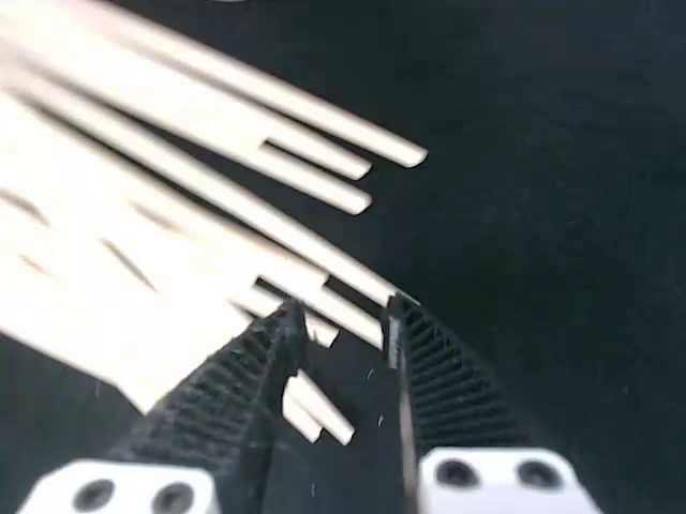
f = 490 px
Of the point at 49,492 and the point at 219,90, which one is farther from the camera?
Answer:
point at 219,90
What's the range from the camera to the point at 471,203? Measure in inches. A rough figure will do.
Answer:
7
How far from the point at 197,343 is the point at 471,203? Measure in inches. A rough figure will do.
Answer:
4
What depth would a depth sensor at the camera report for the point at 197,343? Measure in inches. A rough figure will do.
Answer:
7
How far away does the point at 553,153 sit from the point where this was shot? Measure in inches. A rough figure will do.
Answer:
7
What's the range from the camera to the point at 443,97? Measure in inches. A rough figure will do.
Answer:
7
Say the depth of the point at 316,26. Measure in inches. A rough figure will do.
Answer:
7
